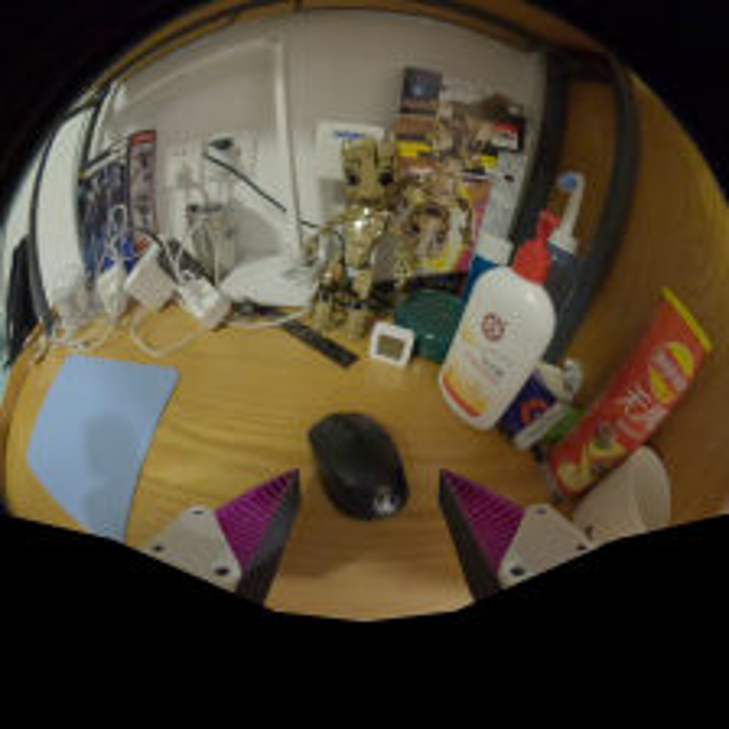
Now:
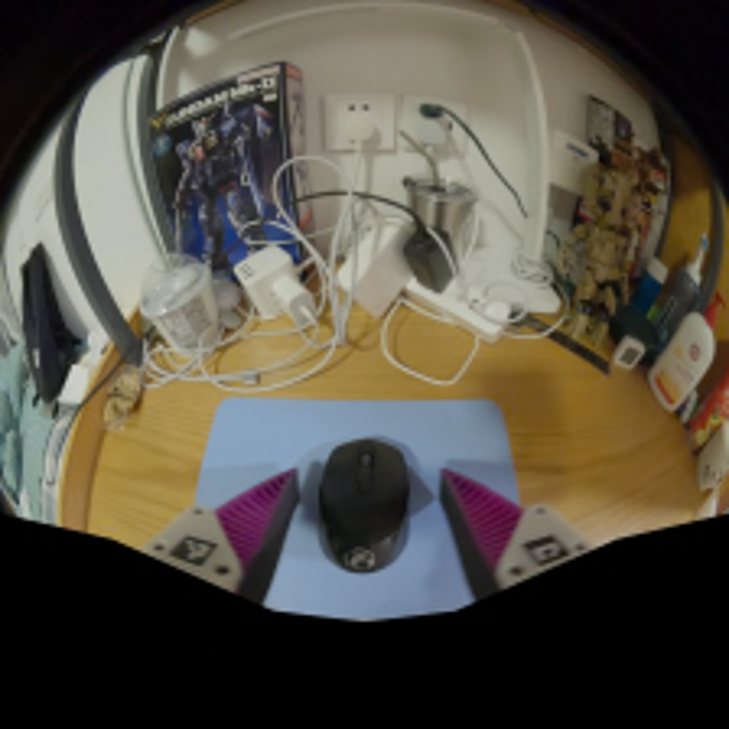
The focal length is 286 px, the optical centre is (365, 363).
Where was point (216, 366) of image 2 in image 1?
[76, 337]
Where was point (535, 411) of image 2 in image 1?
[207, 384]
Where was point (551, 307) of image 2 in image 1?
[301, 300]
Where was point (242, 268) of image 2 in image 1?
[101, 276]
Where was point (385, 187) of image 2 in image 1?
hidden
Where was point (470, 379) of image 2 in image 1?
[175, 353]
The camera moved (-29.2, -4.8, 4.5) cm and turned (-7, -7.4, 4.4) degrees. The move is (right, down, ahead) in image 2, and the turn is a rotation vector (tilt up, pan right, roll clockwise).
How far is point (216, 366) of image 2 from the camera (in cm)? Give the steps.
Match in image 1: (76, 337)
Lens distortion: too large to triangulate
Depth ~ 28.5 cm
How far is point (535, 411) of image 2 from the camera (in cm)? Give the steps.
Match in image 1: (207, 384)
Lens distortion: too large to triangulate
Depth ~ 23.7 cm
